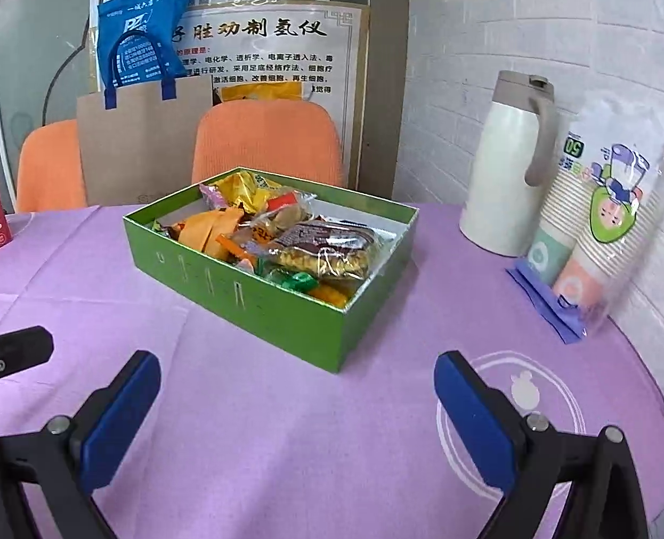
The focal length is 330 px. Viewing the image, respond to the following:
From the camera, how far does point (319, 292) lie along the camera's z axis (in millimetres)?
268

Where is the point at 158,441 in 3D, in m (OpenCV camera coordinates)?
(-0.116, 0.121, 0.180)

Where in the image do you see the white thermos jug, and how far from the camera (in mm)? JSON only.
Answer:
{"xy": [508, 165], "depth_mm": 372}

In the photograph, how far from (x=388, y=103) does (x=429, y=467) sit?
1065 mm

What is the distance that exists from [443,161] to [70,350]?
82.5cm

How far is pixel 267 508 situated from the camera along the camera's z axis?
6.15 inches

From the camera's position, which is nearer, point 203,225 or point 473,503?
point 473,503

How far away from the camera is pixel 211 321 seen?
0.29 m

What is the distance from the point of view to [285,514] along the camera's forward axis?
154 mm

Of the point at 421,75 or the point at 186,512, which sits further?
the point at 421,75

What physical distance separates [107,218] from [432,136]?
0.79m

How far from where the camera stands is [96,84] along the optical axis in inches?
30.75

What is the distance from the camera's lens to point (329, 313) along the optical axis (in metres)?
0.22

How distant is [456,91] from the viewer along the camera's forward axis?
0.65 m

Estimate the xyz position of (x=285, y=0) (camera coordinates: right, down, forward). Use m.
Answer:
(-0.115, -0.827, 0.750)

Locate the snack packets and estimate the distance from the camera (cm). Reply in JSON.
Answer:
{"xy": [289, 240], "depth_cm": 26.9}

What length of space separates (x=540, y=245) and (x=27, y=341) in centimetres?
46.7

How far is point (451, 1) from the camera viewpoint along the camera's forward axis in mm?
553

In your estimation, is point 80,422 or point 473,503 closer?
point 80,422
